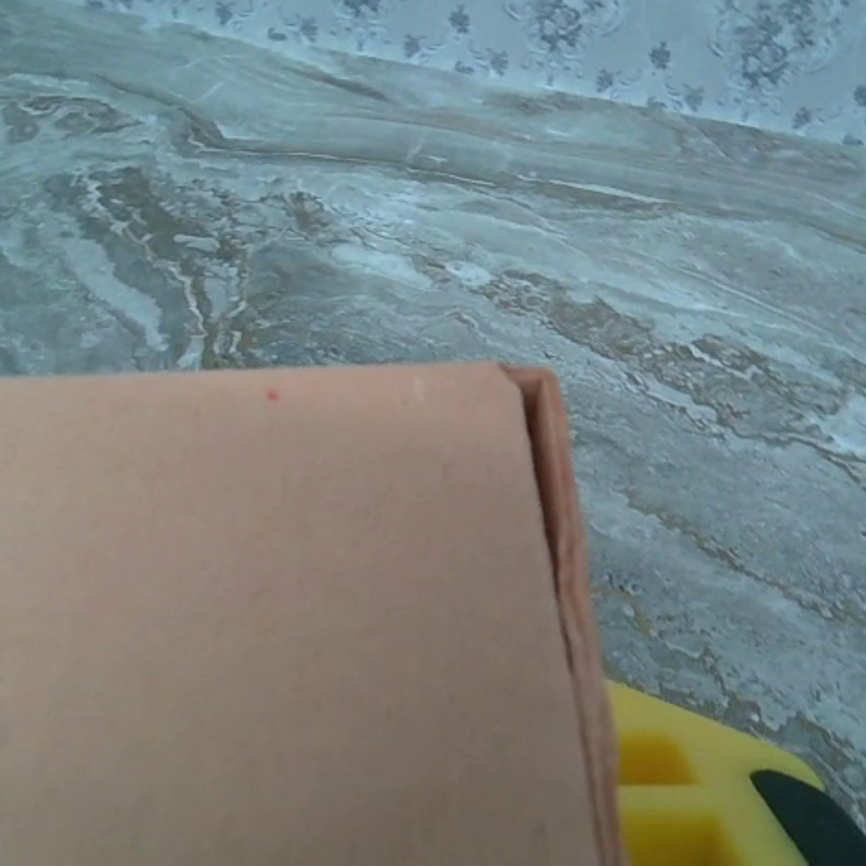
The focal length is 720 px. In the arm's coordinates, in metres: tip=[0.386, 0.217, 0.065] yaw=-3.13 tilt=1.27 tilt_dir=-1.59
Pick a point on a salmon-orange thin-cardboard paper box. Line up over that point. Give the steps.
Salmon-orange thin-cardboard paper box: pixel (231, 618)
Spot straight below the gripper: (497, 696)
Gap right in the picture ~ -0.024 m
Gap up in the picture ~ -0.017 m, after correcting for the viewing angle (in raw pixels, the point is above the landing spot)
Picture right, in the arm's axes = (cos(yaw), sin(yaw)) = (cos(-3.13), sin(-3.13)) = (-1.000, -0.012)
Picture up, in the arm's axes = (-sin(yaw), cos(yaw)) = (0.012, -1.000)
Move = gap right * picture right + gap up * picture up = -0.024 * (-1.000, -0.012) + (-0.017) * (0.012, -1.000) = (0.024, 0.017) m
New position = tip + move = (0.386, 0.217) + (0.024, 0.017) = (0.410, 0.234) m
Distance to move = sqrt(0.024**2 + 0.017**2) = 0.029 m
Already lined up (within 0.02 m)? 0.029 >= 0.02, so no
